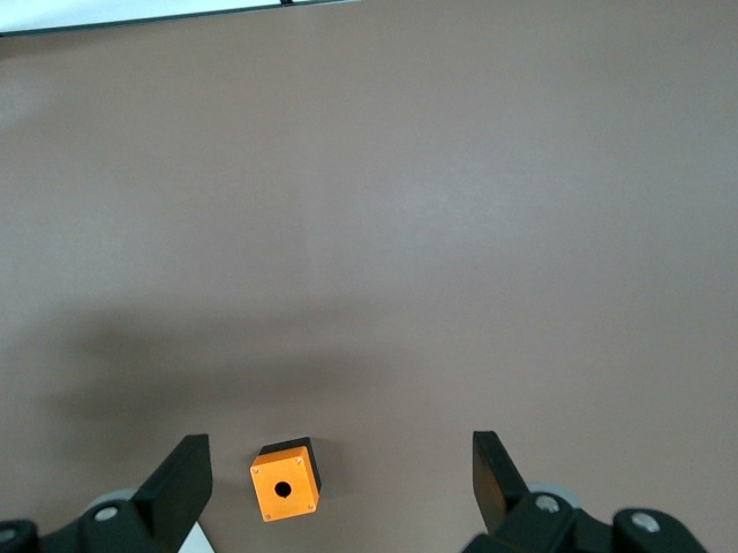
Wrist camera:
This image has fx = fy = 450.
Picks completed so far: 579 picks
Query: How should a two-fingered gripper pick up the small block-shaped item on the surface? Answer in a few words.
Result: Grip opposite sides gently and lift.
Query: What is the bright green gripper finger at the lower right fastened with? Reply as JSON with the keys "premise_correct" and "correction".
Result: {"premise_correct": false, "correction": "The gripper finger at the lower right is black, not bright green; round silver-coloured fasteners are visible on it."}
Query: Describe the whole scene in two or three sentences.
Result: A small orange and black cube-like object with a dark round hole sits on a plain grey-beige surface. Two black gripper fingers reach in from the bottom left and bottom right, on either side of it. A soft shadow falls across the left of the surface, and a bright strip shows at the top left corner.
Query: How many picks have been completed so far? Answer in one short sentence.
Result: So far, 579 picks have been completed.
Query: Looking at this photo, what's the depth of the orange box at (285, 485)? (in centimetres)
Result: 59.5 cm.
